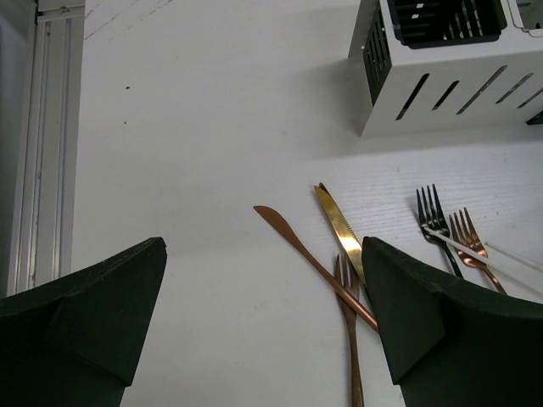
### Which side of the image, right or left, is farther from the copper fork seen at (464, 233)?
left

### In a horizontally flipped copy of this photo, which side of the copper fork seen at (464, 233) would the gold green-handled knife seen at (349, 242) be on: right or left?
right

